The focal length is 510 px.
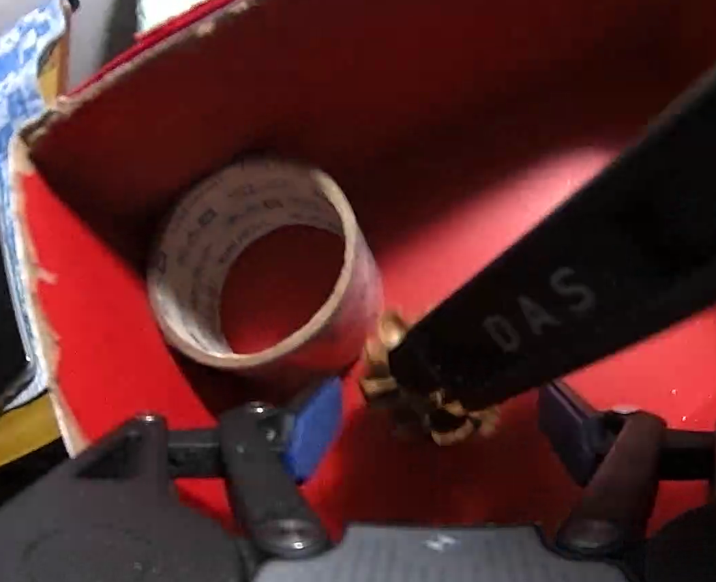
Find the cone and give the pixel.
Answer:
(382, 355)

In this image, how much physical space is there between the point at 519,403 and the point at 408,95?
144 millimetres

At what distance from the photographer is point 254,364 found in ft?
0.56

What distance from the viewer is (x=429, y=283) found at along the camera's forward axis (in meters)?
0.23

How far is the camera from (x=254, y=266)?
0.817 ft

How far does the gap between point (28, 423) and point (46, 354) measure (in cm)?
23.5

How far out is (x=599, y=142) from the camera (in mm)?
234

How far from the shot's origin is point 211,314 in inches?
9.28

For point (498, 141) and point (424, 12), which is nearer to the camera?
point (424, 12)

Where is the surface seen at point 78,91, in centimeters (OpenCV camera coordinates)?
(-9.1, -6.0, 13.4)

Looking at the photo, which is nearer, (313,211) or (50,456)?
(313,211)

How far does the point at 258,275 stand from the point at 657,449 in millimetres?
202

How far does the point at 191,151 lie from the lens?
180 mm

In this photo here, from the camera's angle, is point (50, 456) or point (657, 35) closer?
point (657, 35)

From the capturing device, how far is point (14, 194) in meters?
0.12

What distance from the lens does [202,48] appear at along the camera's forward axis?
0.14 m

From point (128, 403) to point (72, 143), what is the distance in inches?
3.28

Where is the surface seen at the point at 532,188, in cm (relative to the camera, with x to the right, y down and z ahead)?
(8.5, -5.0, 23.3)
